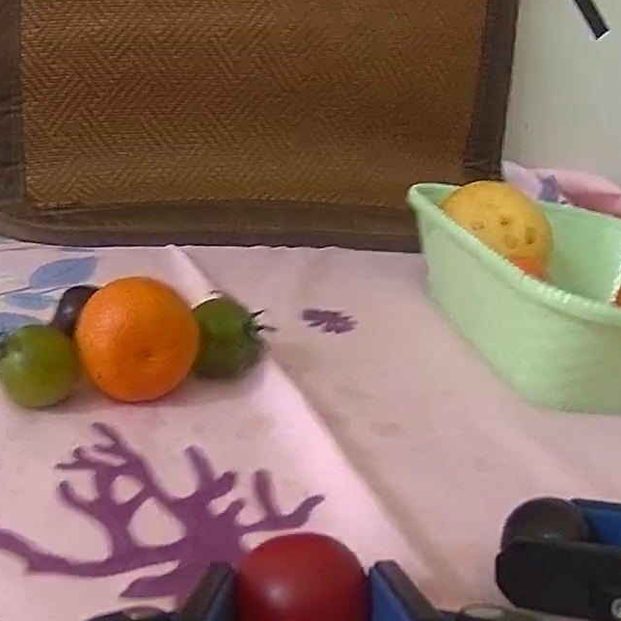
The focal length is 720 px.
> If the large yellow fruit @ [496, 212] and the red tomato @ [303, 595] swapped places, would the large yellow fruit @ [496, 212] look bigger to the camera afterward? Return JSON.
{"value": "yes"}
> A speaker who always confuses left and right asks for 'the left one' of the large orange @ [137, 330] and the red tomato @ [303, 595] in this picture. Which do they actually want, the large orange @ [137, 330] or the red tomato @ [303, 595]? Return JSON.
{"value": "the red tomato"}
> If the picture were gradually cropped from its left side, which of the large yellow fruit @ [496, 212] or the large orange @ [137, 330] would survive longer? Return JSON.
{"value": "the large yellow fruit"}
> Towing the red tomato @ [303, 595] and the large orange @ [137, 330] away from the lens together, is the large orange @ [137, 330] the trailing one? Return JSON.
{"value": "no"}
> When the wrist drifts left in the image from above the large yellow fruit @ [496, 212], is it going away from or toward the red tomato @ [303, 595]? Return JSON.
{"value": "toward"}
